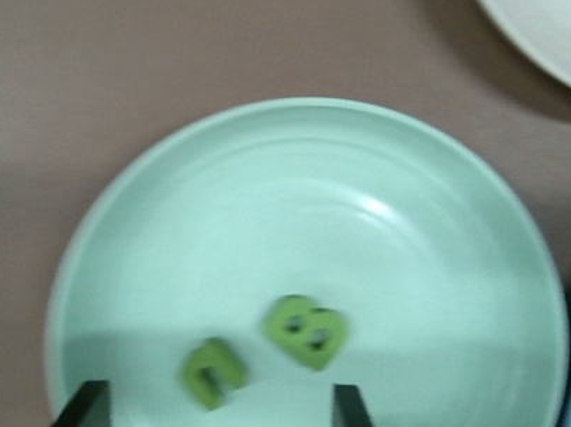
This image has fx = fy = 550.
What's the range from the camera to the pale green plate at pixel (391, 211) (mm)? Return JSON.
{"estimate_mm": 229}
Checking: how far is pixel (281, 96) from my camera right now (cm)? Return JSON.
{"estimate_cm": 22.9}
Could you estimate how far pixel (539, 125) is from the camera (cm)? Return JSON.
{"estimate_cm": 23.6}
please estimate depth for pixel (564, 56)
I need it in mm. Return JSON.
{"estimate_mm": 220}
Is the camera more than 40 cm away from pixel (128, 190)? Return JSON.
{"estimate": false}
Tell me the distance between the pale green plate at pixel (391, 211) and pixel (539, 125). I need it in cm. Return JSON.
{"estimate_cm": 7.3}
